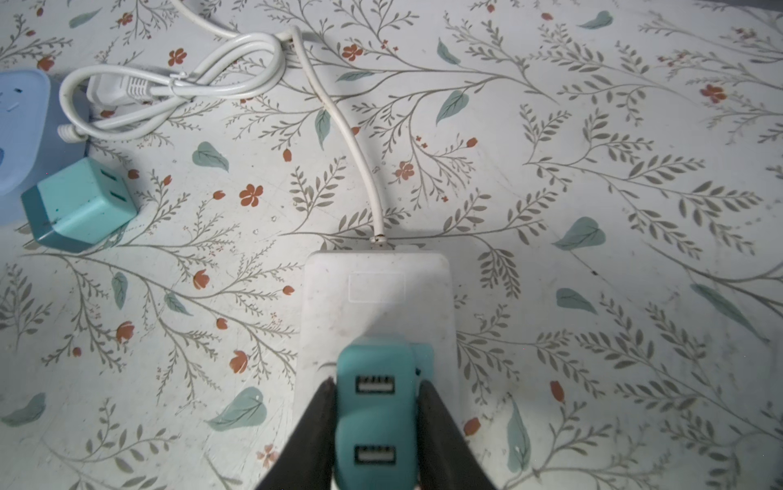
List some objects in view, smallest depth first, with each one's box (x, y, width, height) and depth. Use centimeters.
1. white power strip: [294, 251, 167, 175], 14.0 cm
2. white power plug: [86, 74, 69, 35], 20.3 cm

